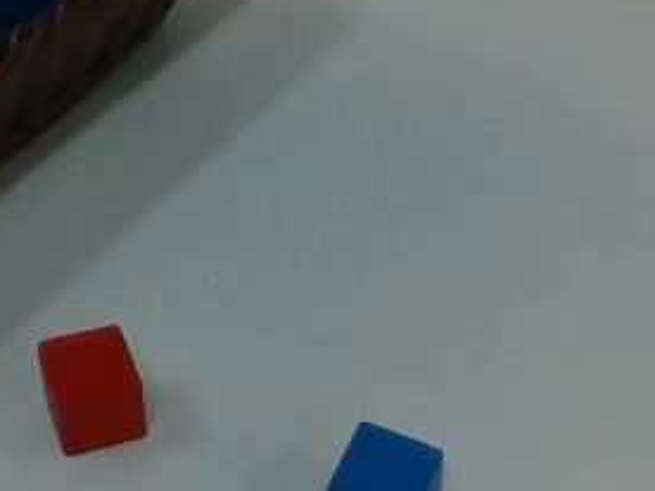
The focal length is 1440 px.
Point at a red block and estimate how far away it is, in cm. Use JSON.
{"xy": [93, 383], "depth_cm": 46.3}
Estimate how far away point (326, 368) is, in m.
0.51
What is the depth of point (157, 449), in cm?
48.3
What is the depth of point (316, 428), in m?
0.49
